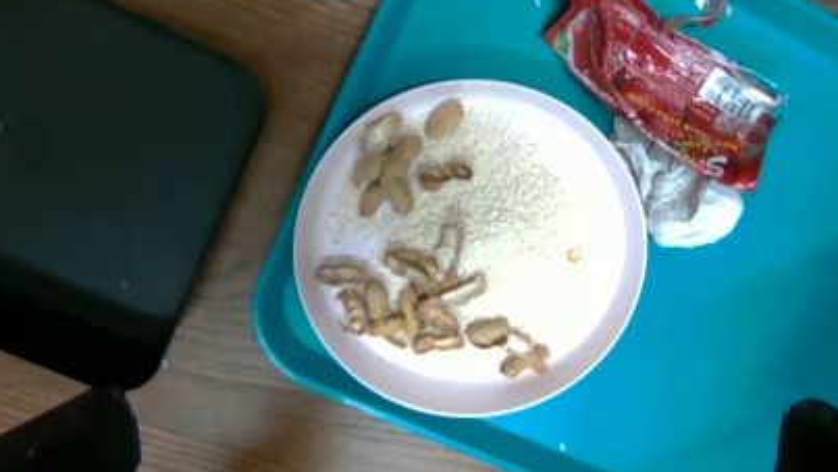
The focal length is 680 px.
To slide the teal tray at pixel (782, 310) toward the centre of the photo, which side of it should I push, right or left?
right
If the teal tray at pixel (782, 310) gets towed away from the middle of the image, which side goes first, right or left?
right
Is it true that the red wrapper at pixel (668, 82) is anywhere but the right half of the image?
no
